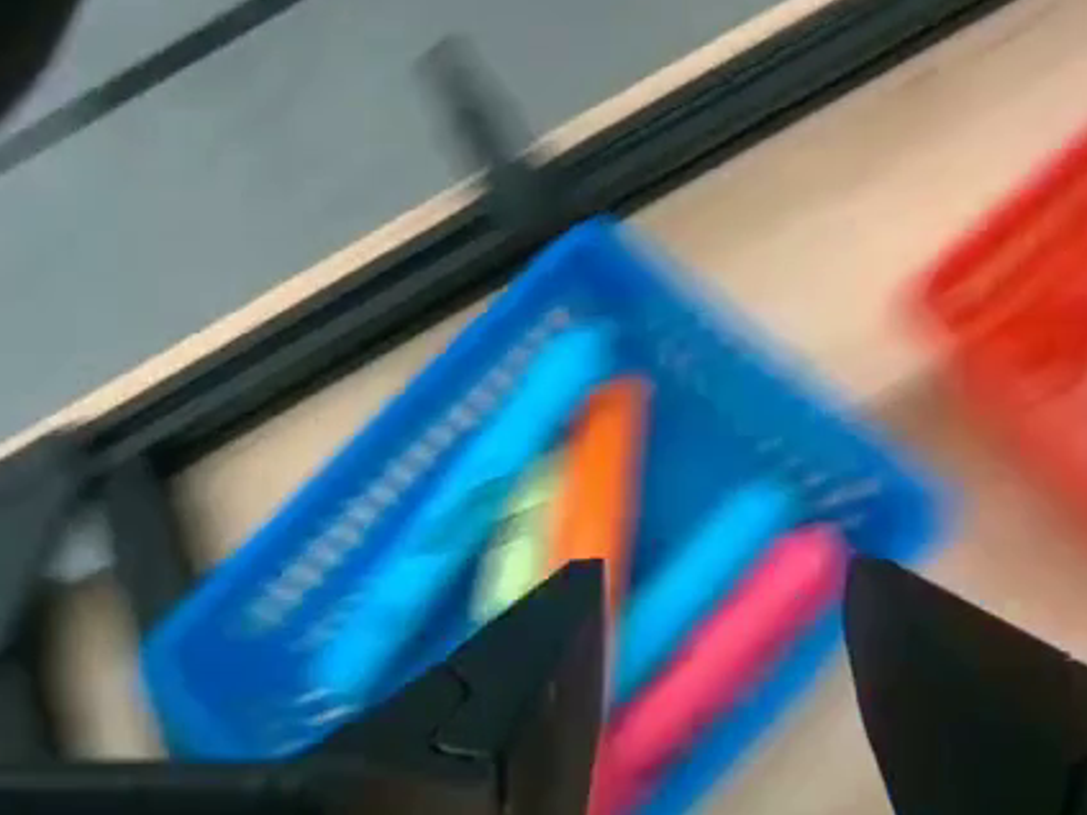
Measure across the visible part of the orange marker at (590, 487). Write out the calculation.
Real size ≈ 2.0 cm
Endpoints: (563, 483), (636, 495)
Size in pixels = √((636 - 563)² + (495 - 483)²) = 74 px
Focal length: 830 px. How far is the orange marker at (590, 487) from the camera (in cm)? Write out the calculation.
Distance from the camera = focal length · real size / size in pixels = 830 · 2.0 / 74 = 22.4 cm
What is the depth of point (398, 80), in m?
1.484
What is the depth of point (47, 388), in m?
1.411
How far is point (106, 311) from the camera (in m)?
1.441
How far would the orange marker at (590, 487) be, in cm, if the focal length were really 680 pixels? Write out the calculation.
Distance from the camera = focal length · real size / size in pixels = 680 · 2.0 / 74 = 18.4 cm
